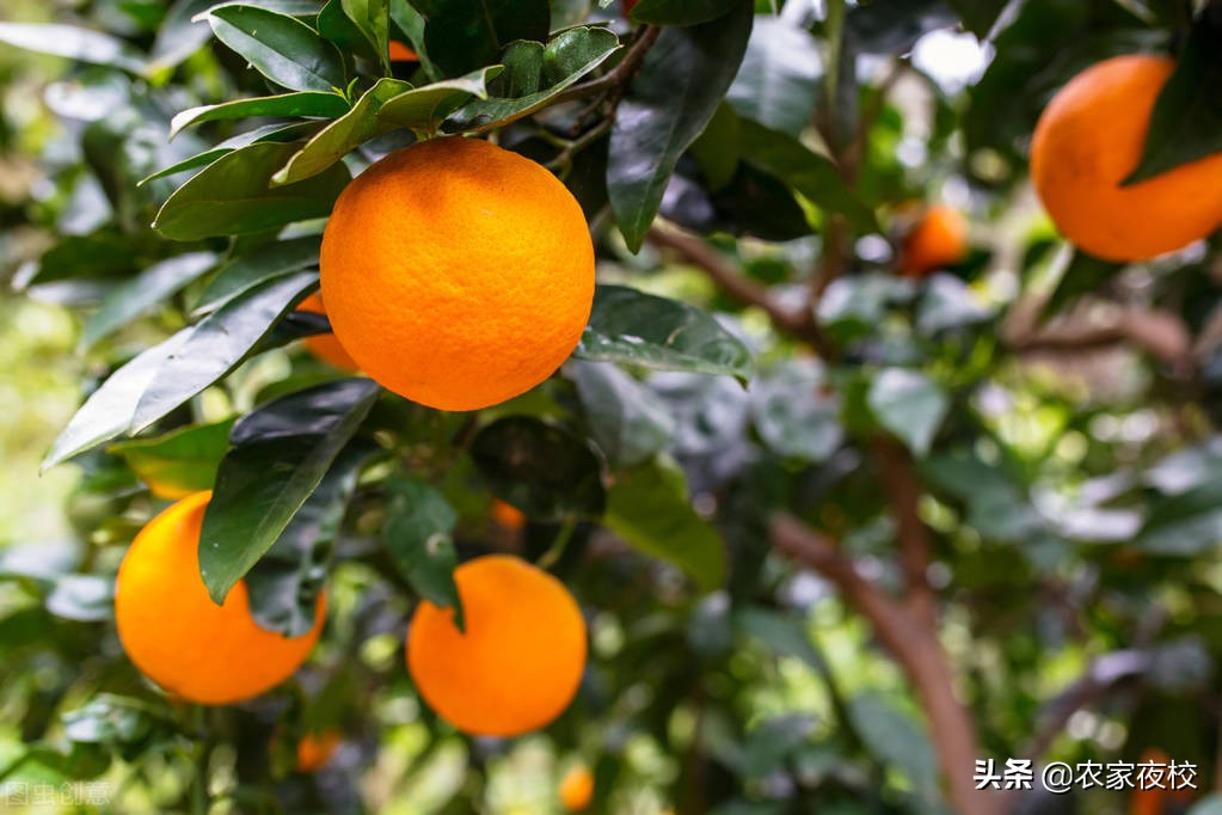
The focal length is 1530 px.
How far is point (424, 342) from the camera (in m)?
0.425
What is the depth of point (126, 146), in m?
0.659
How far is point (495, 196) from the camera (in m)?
0.425
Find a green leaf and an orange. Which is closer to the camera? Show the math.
Green leaf: pixel (275, 475), depth ≈ 47.5 cm
Orange: pixel (459, 274), depth ≈ 42.2 cm
Compare the depths: 42.2 < 47.5
Closer to the camera: orange
